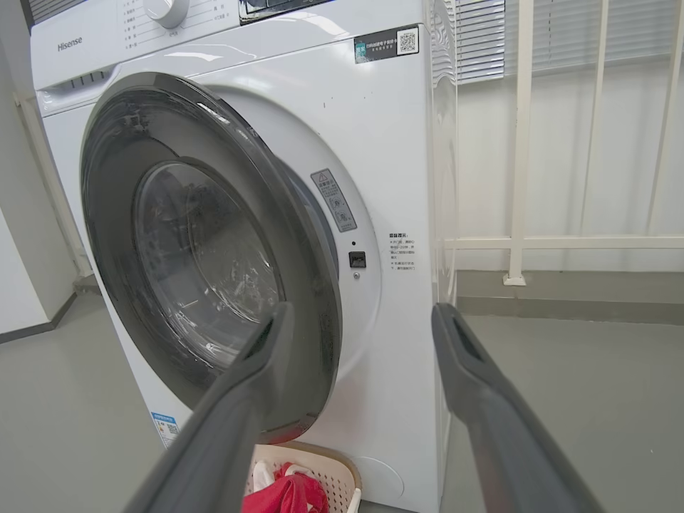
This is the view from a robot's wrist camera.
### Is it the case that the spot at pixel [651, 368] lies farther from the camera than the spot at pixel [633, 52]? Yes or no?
no

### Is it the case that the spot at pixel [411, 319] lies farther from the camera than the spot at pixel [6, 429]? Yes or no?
no

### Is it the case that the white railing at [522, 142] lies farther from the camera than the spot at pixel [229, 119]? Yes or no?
yes

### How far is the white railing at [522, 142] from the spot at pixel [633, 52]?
approximately 15.5 inches

